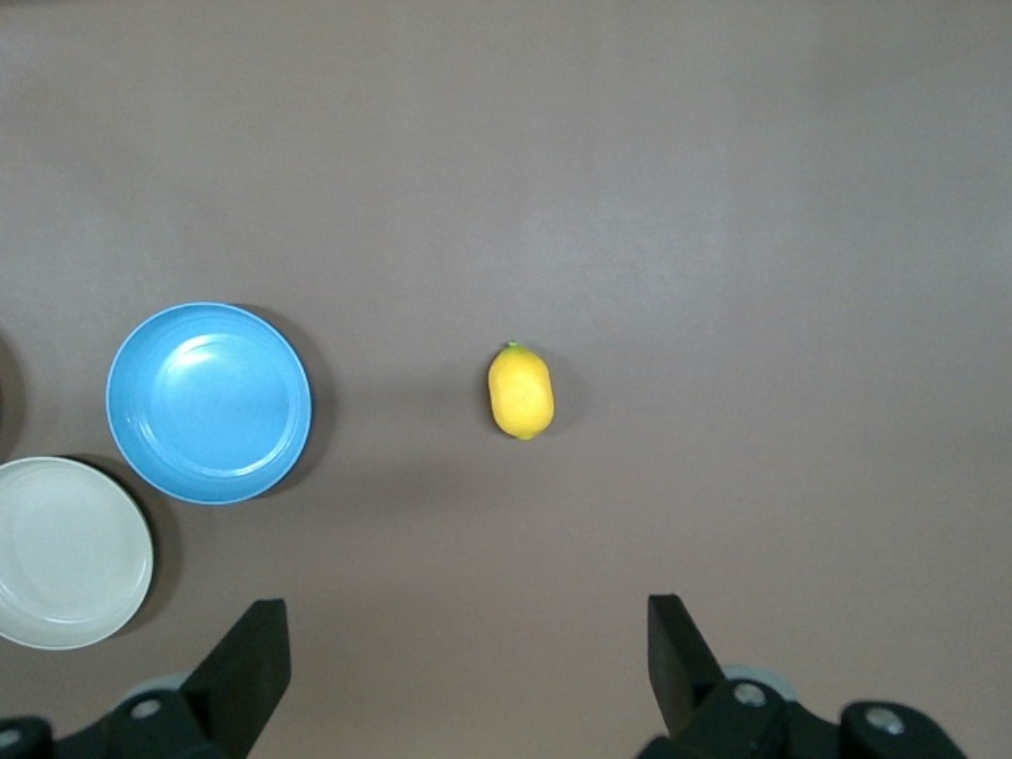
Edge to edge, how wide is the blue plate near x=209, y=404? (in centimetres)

approximately 19.5 cm

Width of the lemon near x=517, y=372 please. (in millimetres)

approximately 55 mm

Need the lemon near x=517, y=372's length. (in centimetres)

approximately 9.3 cm

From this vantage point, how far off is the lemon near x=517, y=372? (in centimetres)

approximately 55.8 cm

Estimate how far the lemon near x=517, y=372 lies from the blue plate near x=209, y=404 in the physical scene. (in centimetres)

approximately 31.1 cm

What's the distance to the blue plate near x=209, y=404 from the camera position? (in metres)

approximately 0.606 m

